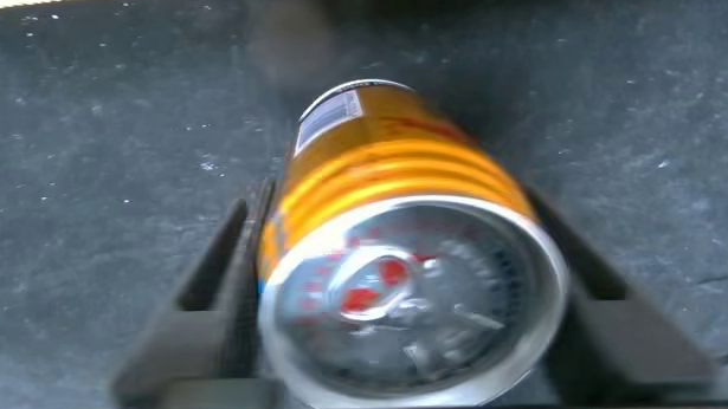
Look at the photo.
> What's the camera depth reading for the point at (85, 224) in mm?
151 mm
> Does the point at (169, 317) appear deeper in the image than the point at (688, 162)?
No
> Next: the point at (491, 225) or the point at (271, 34), which is closer to the camera?
The point at (491, 225)
> What distance separates the point at (220, 354) from the camera in mm?
66 mm
